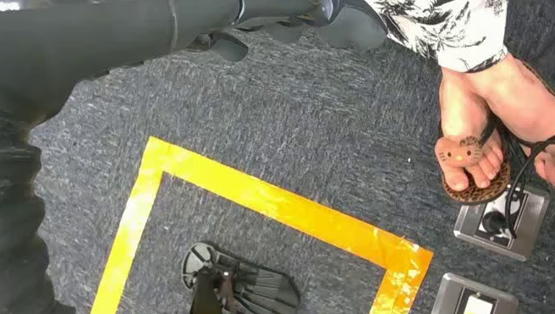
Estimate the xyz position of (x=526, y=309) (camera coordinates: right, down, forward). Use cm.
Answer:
(36.1, 22.1, 51.4)

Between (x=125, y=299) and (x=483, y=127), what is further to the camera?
(x=125, y=299)

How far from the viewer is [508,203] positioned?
1.631ft

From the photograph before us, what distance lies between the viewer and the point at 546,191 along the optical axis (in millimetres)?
507

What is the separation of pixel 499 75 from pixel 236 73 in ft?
1.360

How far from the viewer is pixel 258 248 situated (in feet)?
2.064

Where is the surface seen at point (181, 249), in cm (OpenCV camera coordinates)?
(-17.2, 16.5, 66.9)

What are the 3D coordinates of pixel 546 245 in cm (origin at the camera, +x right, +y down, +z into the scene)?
(38.8, 12.9, 50.9)

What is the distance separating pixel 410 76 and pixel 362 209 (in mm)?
228

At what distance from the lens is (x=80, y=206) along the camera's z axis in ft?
2.398

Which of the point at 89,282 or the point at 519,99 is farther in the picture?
the point at 89,282

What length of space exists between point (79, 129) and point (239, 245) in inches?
15.62

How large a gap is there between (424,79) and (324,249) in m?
0.317

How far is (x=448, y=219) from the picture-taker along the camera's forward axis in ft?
1.812

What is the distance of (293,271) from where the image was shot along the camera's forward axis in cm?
61.3

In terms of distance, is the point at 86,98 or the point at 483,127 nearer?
the point at 483,127

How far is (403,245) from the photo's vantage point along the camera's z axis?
0.571 metres

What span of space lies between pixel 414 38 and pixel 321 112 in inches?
7.90

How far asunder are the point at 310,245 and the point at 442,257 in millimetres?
208

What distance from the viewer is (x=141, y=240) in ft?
2.272

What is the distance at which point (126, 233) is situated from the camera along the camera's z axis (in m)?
0.702
